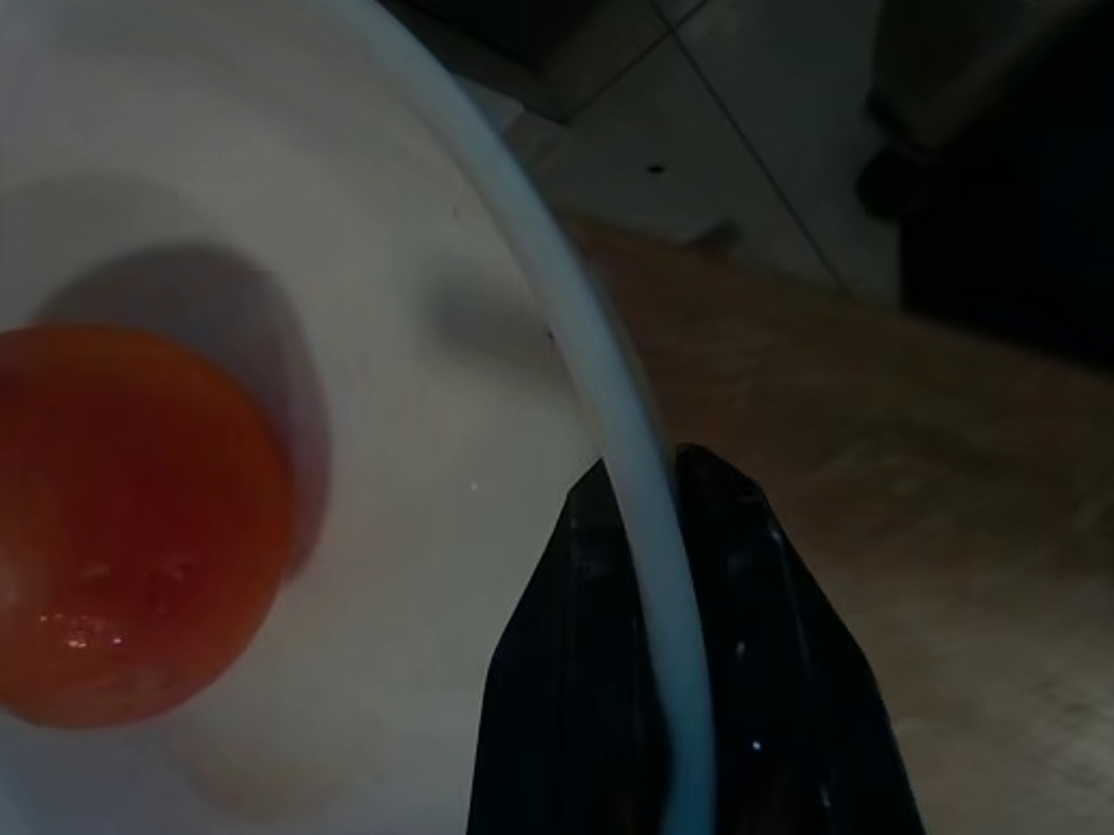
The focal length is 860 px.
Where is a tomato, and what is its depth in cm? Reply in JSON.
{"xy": [101, 490], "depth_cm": 11.9}
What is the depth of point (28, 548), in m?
0.114
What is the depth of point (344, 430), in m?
0.143
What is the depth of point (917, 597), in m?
0.174
